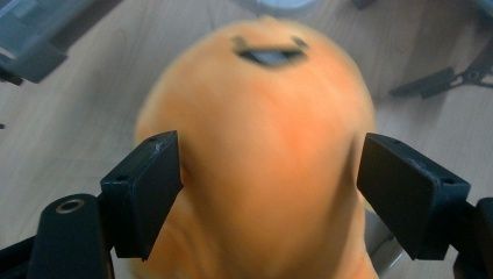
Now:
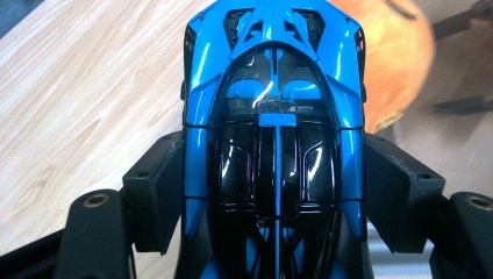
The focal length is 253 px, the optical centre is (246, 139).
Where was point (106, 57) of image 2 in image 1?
out of view
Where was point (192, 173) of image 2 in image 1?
moved
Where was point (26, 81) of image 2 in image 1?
out of view
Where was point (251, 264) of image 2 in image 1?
moved
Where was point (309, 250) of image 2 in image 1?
moved
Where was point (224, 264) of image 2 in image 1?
moved
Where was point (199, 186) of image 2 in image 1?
moved
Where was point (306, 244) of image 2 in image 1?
moved
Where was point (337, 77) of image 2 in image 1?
out of view
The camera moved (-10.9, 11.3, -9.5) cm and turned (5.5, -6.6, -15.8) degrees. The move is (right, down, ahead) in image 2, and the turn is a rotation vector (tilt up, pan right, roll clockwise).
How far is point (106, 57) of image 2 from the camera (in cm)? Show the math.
Match in image 1: out of view, so can't triangulate
Depth by eye ≈ 32.1 cm
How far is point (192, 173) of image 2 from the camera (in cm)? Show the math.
Match in image 1: it moved, so can't triangulate
Depth by eye ≈ 7.7 cm
